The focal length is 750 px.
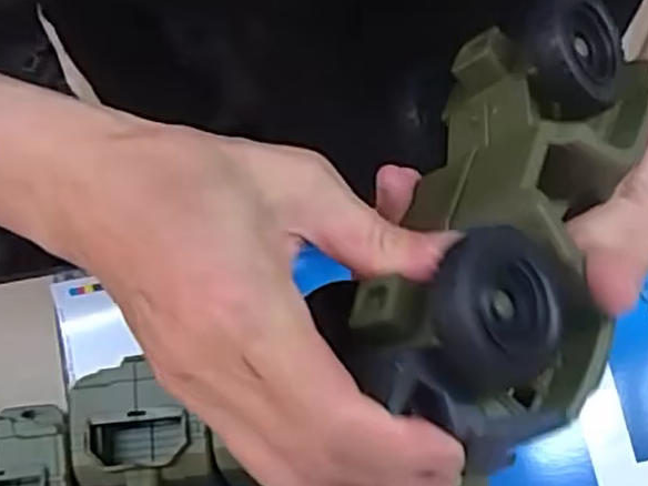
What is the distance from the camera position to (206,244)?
0.21 meters

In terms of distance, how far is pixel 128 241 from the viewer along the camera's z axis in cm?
22.4

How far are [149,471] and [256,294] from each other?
0.27 metres

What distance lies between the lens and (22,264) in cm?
108.1

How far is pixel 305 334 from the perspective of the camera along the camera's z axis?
7.87 inches

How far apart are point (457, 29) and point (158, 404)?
0.27 metres

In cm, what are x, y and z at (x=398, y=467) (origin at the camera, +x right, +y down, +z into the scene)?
(2.1, 6.3, 20.4)

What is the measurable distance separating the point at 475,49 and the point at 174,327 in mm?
154

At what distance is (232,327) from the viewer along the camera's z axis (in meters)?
0.20

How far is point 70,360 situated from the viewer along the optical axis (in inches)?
20.81

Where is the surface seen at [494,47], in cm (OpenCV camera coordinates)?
(6.3, -7.0, 28.3)

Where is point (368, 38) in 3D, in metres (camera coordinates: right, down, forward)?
(0.019, -0.076, 0.305)

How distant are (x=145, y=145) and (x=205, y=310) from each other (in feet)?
0.20

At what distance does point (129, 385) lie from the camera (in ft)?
1.48

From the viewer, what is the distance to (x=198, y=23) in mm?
339

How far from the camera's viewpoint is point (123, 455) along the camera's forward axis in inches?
18.08
